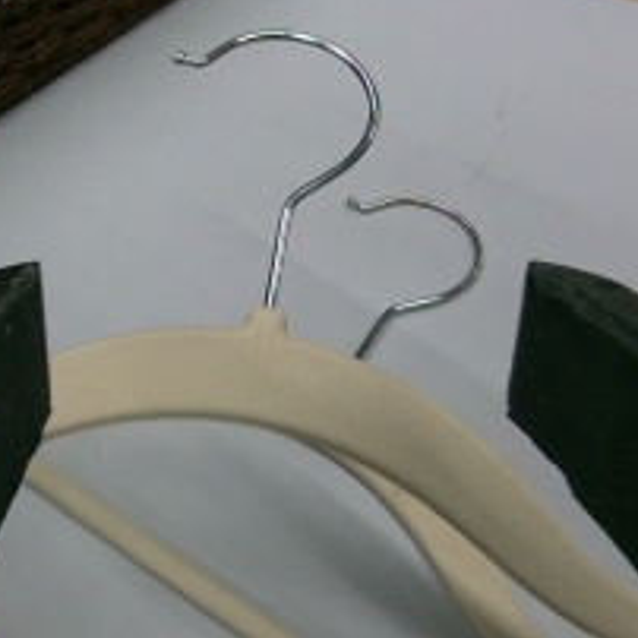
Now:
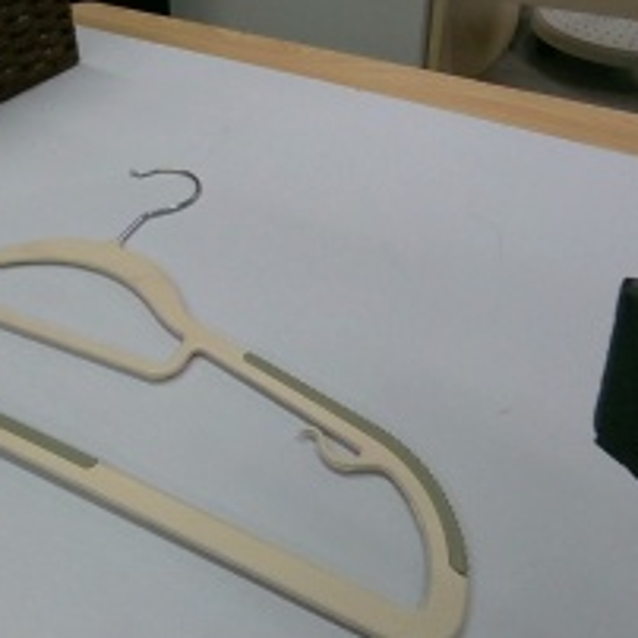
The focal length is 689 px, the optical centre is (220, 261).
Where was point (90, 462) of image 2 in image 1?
out of view
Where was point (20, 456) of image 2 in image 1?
out of view
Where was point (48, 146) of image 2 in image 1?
[199, 132]
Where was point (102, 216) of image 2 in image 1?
[307, 301]
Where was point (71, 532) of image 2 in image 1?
out of view
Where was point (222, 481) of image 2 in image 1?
out of view
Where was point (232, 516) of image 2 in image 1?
out of view
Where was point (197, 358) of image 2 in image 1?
out of view
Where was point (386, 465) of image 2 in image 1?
out of view
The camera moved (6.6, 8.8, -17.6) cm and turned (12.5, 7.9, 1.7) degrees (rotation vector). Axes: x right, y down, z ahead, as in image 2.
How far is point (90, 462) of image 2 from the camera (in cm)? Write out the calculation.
Same point in image 1: out of view, so can't triangulate
Depth ≈ 26.4 cm
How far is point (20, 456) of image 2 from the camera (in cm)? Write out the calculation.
Same point in image 1: out of view, so can't triangulate
Depth ≈ 26.9 cm
